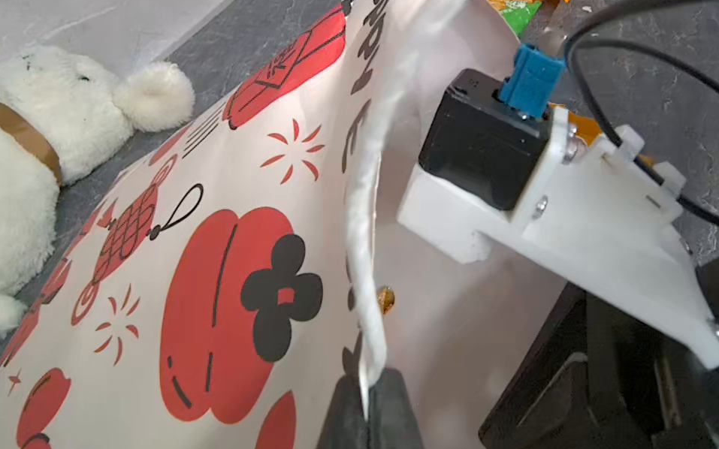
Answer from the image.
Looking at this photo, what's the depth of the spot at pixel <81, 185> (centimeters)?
46 cm
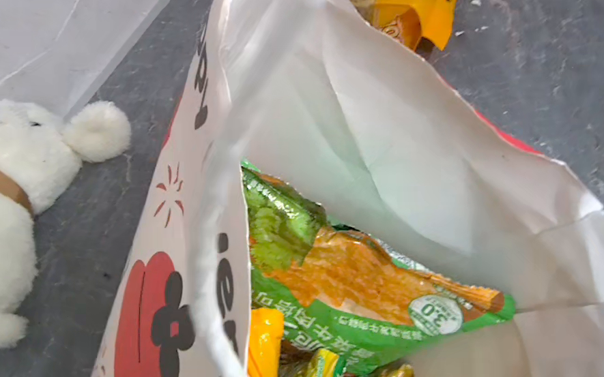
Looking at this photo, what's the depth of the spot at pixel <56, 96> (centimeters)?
53 cm
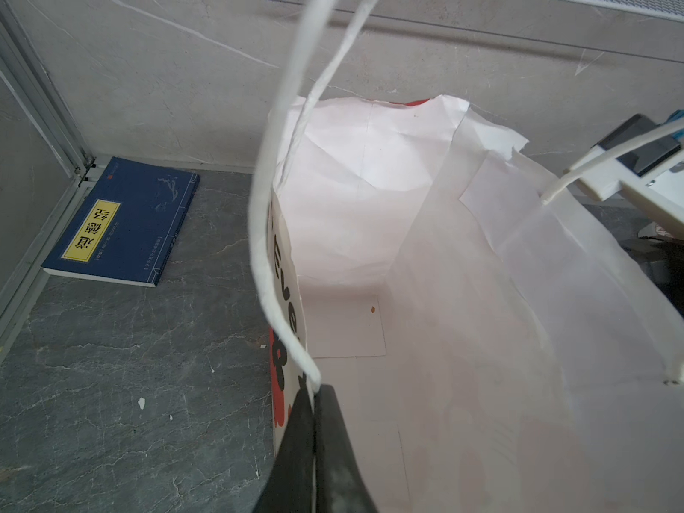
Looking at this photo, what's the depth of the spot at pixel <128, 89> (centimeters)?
38 cm
